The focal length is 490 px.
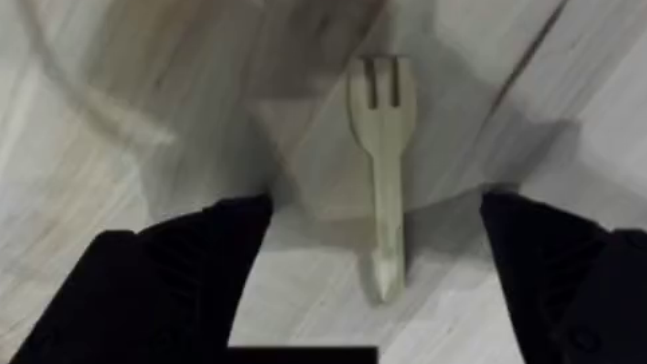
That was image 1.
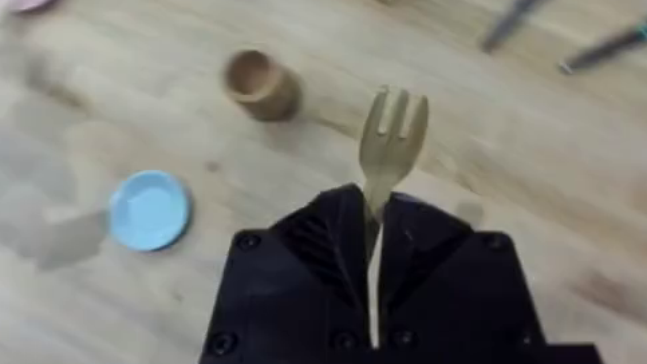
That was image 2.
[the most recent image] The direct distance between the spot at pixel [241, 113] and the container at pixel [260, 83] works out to 4.4 cm.
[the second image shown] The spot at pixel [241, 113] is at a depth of 51.3 cm.
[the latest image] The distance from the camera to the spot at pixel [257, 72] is 47.8 cm.
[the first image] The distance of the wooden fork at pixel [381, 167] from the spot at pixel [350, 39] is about 5.3 cm.
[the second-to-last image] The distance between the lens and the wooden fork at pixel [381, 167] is 19.9 cm.
